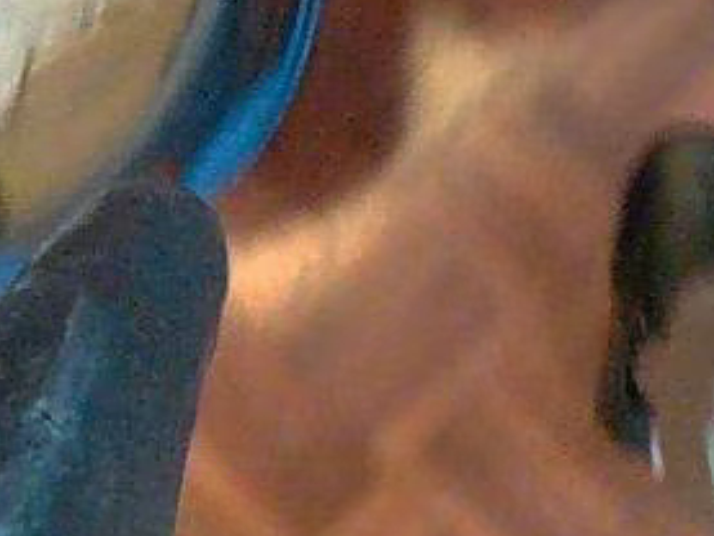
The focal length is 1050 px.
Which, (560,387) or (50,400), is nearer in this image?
(50,400)

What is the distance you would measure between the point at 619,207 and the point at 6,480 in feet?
1.901

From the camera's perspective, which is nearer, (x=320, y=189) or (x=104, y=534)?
(x=104, y=534)

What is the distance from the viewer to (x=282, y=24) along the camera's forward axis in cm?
44.4

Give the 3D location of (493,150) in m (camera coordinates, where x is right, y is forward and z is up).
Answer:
(0.083, 0.622, 0.072)

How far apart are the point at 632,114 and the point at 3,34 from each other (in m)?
0.350

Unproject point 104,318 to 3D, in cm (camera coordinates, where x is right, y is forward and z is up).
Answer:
(-1.8, 7.5, -0.3)

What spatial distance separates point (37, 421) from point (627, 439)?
0.578 meters

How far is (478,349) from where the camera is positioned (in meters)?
0.633

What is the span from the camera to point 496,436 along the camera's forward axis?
63.6cm

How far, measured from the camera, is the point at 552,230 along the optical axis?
2.038 ft

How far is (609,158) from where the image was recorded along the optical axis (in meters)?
0.613

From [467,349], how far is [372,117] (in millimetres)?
152

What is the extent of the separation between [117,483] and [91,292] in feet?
0.045

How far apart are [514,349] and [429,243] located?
0.082 metres

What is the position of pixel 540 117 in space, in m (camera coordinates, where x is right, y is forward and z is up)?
(0.110, 0.617, 0.092)

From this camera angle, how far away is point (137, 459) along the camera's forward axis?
76mm

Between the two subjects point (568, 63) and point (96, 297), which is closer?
point (96, 297)

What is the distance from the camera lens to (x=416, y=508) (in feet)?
2.120

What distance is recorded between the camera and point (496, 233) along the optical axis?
62.6cm

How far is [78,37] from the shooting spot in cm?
47.9
